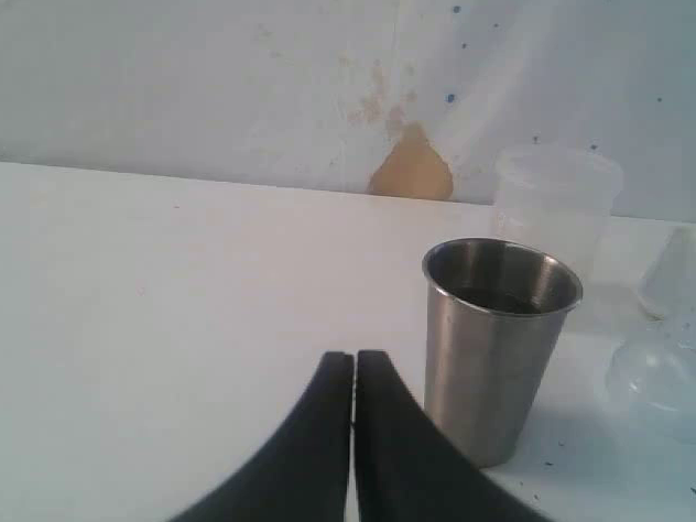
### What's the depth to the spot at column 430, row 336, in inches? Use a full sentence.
The spot at column 430, row 336 lies at roughly 12.8 in from the camera.

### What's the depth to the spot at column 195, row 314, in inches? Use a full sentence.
The spot at column 195, row 314 lies at roughly 18.4 in from the camera.

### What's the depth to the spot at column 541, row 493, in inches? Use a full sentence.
The spot at column 541, row 493 lies at roughly 13.4 in from the camera.

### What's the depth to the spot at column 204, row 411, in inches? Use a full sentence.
The spot at column 204, row 411 lies at roughly 14.7 in from the camera.

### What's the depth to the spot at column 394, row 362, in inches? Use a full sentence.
The spot at column 394, row 362 lies at roughly 16.9 in from the camera.

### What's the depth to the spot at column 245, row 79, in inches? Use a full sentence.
The spot at column 245, row 79 lies at roughly 25.2 in from the camera.

